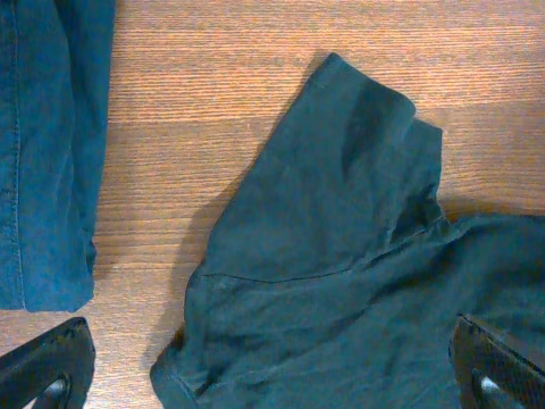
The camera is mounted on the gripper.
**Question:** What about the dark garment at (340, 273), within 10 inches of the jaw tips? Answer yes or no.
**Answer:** Yes.

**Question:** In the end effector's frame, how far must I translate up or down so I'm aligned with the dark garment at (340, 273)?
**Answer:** 3.6 inches down.

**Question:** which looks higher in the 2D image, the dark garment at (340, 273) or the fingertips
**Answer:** The dark garment at (340, 273).

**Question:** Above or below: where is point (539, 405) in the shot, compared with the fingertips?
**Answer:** Below.

